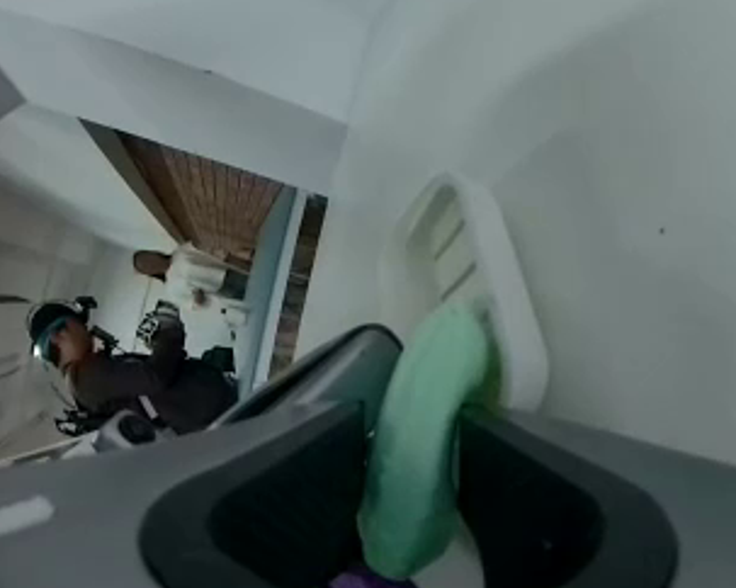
Query: Tell which is farther away: the point at column 248, row 448 or the point at column 348, row 443.
Result: My answer is the point at column 348, row 443.
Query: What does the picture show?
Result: A dark gripper holds a curved green object by a white slotted dish, with two people in the background of a tilted room.
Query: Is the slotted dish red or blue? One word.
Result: White.
Query: Tell which is farther away: the point at column 494, row 193 or the point at column 484, row 423.
Result: The point at column 494, row 193 sits farther back.
Query: At what distance from the camera does the soap at column 426, row 392 appear in centimetres?
Result: About 10.3 cm from the camera.
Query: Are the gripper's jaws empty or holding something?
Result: They are holding a green object.
